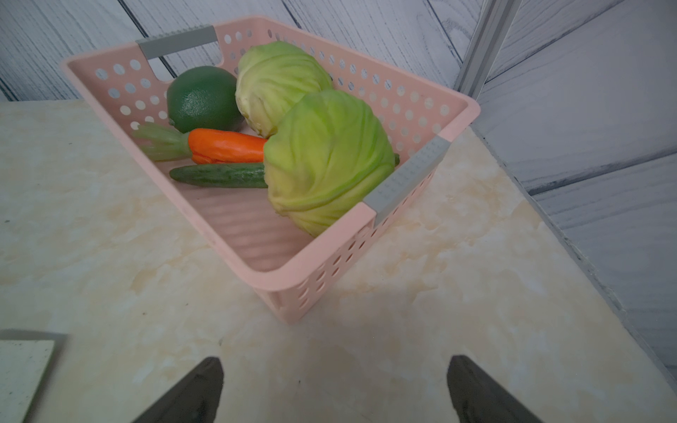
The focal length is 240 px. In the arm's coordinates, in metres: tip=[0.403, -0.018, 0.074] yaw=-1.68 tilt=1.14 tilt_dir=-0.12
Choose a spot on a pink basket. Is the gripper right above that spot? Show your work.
Pink basket: pixel (279, 281)
Where the gripper would land: (333, 377)
Offset right in the picture ≈ -0.023 m
Offset up in the picture ≈ 0.020 m
Picture right, in the arm's axes = (cos(yaw), sin(yaw)) = (cos(-1.68), sin(-1.68)) = (-0.109, -0.994)
Picture up, in the arm's axes = (-sin(yaw), cos(yaw)) = (0.994, -0.109)
Move = offset right * picture right + offset up * picture up = -0.023 * (-0.109, -0.994) + 0.020 * (0.994, -0.109) = (0.022, 0.021) m
Goal = tip + move = (0.403, -0.018) + (0.022, 0.021) = (0.425, 0.003) m
Length of the move = sqrt(0.022^2 + 0.021^2) = 0.030 m
Lined up (within 0.02 m)? 0.030 >= 0.02, so no
